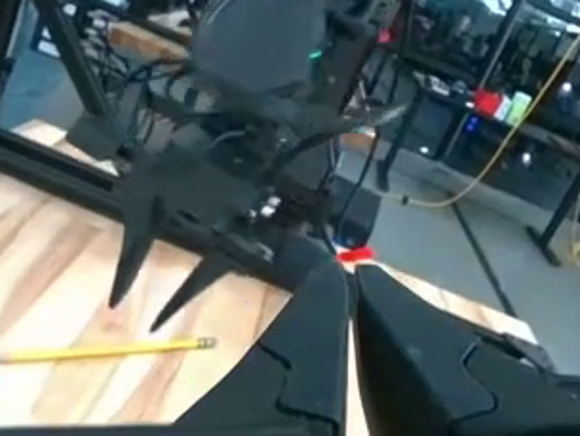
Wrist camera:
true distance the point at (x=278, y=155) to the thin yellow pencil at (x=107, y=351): 237 mm
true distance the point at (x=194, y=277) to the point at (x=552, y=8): 4568 mm
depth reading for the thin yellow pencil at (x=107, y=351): 501 mm
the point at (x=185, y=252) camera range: 698 mm
